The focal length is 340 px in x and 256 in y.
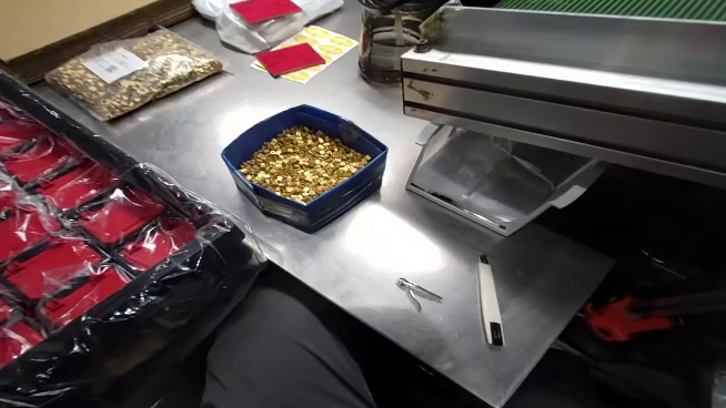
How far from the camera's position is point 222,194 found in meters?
0.469

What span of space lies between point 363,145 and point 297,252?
0.665 feet

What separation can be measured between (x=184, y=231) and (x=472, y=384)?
396mm

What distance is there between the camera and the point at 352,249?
45.6 centimetres

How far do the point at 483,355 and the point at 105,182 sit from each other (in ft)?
1.769

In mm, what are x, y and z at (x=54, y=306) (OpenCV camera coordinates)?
(-335, 145, 341)

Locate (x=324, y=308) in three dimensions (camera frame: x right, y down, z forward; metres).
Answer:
(-0.050, 0.178, 0.421)

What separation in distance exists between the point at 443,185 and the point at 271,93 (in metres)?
0.350

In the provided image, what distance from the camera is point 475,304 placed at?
39.5cm

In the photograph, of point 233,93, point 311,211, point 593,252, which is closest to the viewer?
point 311,211

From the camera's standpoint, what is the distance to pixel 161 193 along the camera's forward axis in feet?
1.233

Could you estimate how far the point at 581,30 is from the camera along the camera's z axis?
341 mm

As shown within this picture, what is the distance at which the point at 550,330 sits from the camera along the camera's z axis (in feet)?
1.251

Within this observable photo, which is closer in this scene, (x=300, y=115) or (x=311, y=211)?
(x=311, y=211)

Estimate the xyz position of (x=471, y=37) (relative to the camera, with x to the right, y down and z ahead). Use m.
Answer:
(0.102, -0.205, 0.369)

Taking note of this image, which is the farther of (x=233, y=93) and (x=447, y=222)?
(x=233, y=93)

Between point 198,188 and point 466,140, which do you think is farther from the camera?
point 466,140

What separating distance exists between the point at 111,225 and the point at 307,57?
481 millimetres

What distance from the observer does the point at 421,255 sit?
0.446 m

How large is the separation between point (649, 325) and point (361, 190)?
468mm

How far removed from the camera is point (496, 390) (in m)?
0.335

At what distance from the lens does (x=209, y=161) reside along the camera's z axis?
50.3cm

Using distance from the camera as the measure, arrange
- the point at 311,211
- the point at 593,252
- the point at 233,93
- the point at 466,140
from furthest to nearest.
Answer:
the point at 233,93 > the point at 466,140 > the point at 593,252 > the point at 311,211
